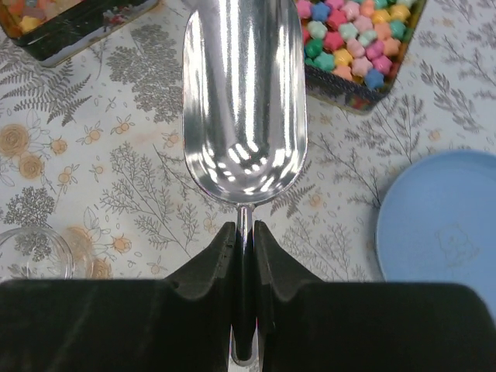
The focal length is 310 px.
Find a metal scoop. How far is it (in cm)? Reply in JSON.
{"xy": [245, 104], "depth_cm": 13.9}
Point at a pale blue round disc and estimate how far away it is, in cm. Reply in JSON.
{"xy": [436, 232], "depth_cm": 33.2}
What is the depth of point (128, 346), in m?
0.031
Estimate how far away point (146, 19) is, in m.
0.378
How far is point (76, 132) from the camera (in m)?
0.357
